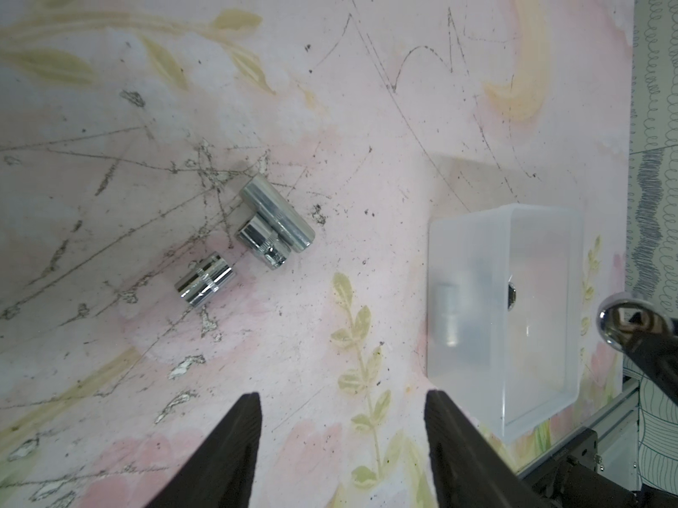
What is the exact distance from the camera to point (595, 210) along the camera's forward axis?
0.409 m

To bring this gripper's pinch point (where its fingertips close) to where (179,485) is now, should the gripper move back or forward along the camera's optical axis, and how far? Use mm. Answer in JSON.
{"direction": "back", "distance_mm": 35}

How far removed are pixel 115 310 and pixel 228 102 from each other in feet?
0.384

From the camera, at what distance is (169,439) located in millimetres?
154

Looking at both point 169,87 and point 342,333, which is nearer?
point 169,87

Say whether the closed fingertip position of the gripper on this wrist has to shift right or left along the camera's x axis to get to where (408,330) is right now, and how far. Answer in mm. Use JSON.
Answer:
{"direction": "right", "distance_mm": 56}

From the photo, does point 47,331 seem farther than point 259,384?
No

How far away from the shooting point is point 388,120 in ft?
0.706

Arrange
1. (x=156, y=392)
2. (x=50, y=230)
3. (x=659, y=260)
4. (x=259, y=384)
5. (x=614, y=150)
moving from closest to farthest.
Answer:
(x=50, y=230) < (x=156, y=392) < (x=259, y=384) < (x=614, y=150) < (x=659, y=260)

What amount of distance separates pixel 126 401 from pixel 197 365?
0.033 metres

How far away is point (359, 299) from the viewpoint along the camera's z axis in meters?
0.210

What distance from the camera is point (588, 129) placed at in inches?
15.21

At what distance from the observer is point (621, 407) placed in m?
0.486

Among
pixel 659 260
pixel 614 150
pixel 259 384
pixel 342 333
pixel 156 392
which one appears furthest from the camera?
pixel 659 260

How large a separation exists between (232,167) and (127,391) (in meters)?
0.120

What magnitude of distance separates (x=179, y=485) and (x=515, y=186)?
0.351 metres

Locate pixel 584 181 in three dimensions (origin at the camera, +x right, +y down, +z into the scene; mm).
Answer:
(340, -94, 387)

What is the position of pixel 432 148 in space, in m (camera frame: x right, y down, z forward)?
(0.080, -0.084, 0.240)

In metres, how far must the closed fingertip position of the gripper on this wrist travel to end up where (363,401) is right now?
0.133

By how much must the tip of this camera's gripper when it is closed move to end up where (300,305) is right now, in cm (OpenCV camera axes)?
(-2.7, -1.7, 9.1)

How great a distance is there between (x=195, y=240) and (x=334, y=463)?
172 millimetres

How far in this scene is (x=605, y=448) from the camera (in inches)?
17.78

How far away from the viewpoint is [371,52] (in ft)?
0.673

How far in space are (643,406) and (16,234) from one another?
0.859 meters

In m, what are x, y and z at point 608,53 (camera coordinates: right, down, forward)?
(0.399, -0.278, 0.409)

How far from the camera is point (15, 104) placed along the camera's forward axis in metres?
0.119

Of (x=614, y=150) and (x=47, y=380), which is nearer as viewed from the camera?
(x=47, y=380)
